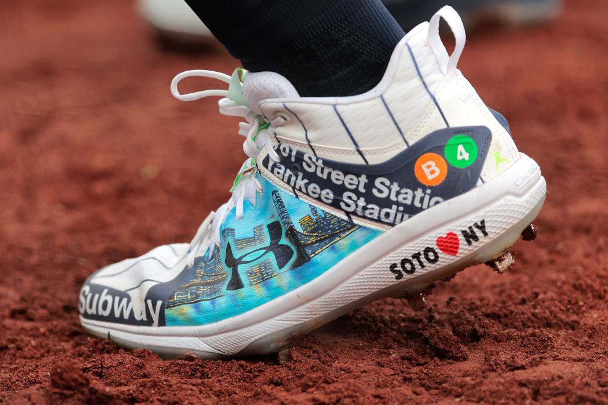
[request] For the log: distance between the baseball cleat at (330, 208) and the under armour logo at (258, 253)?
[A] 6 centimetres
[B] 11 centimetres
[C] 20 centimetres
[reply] A
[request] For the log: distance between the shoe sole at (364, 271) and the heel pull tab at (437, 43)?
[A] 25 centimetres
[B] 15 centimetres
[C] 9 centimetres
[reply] B
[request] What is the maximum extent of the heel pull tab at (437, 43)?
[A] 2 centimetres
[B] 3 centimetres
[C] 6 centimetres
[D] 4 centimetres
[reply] D
